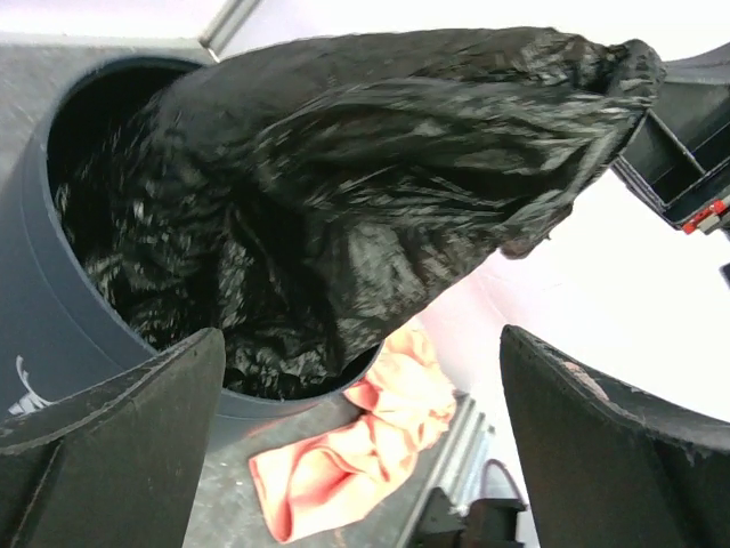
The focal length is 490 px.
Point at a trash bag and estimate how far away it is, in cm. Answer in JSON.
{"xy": [332, 168], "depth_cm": 19.9}
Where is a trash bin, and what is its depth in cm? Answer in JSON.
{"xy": [24, 339], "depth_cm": 22.4}
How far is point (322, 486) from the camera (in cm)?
53.3
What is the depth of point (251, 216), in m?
0.228
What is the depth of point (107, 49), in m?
0.610
